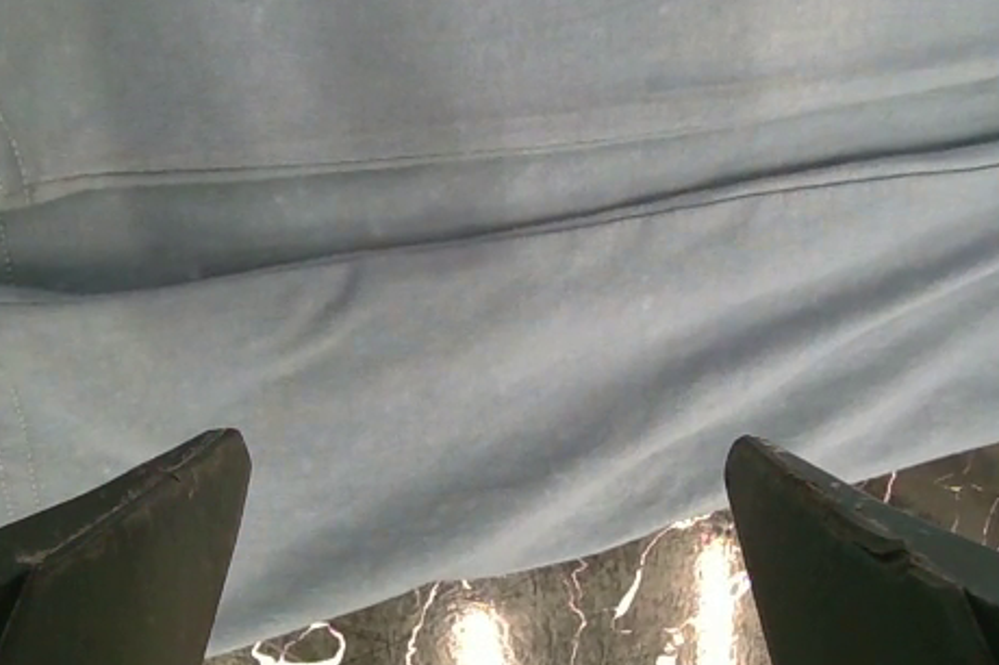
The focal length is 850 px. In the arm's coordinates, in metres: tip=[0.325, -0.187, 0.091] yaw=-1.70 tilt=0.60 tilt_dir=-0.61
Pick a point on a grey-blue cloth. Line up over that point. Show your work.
Grey-blue cloth: pixel (500, 164)
Spot straight below the gripper: (396, 321)
Gap right in the image ≈ 0.027 m
Gap up in the image ≈ 0.039 m
Image right, in the arm's axes = (cos(yaw), sin(yaw)) = (cos(-1.70), sin(-1.70)) = (-0.129, -0.992)
Image up, in the arm's axes = (-sin(yaw), cos(yaw)) = (0.992, -0.129)
Move = gap right × image right + gap up × image up = 0.027 × (-0.129, -0.992) + 0.039 × (0.992, -0.129) = (0.035, -0.032) m
Goal = tip + move = (0.325, -0.187) + (0.035, -0.032) = (0.360, -0.219) m
Distance to move = √(0.035² + (-0.032)²) = 0.047 m
Lined up to begin with (within 0.02 m)? 0.047 ≥ 0.02, so no
